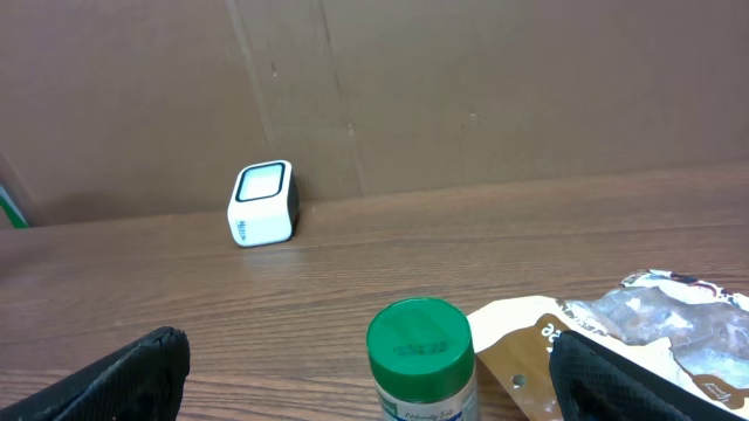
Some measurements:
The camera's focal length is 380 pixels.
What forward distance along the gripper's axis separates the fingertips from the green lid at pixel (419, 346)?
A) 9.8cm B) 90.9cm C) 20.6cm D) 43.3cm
A) 9.8cm
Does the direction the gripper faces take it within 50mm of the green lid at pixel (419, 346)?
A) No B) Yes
A) No
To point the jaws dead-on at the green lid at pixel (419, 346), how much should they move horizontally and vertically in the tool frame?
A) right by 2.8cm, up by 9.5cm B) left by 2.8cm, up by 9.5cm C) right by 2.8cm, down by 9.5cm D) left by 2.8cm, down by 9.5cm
C) right by 2.8cm, down by 9.5cm
